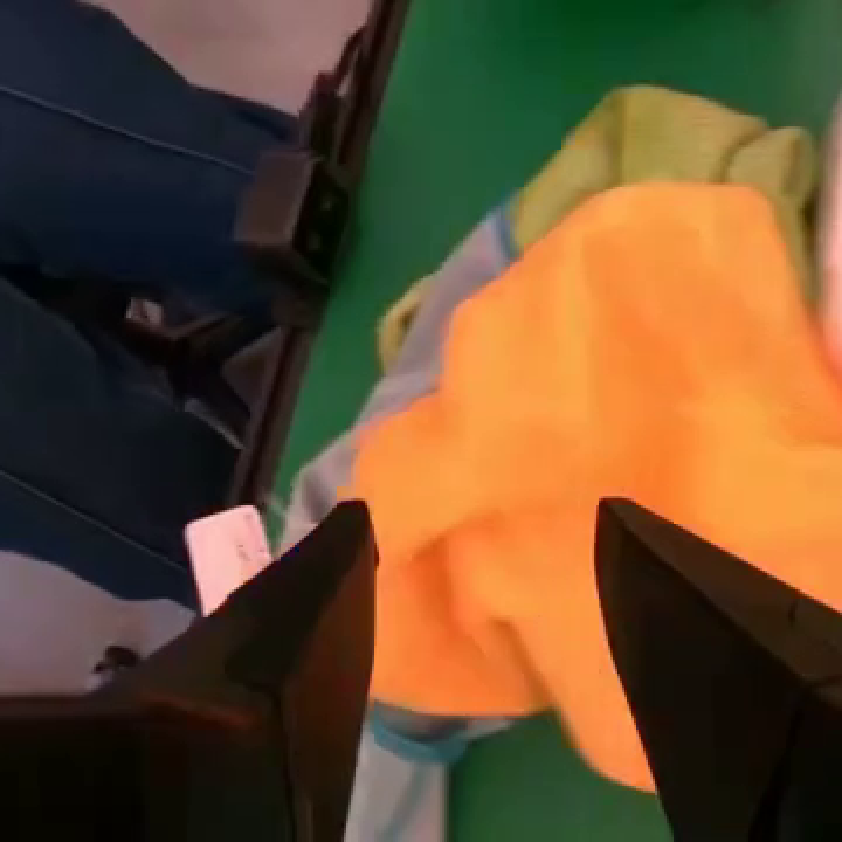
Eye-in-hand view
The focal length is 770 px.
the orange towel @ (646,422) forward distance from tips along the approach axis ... 127 mm
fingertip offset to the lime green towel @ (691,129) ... Right: 98 mm, then up: 59 mm, then forward: 225 mm
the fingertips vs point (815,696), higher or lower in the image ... Higher
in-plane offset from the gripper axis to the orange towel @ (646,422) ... Right: 61 mm, then down: 27 mm
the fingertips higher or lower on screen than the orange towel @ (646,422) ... Lower
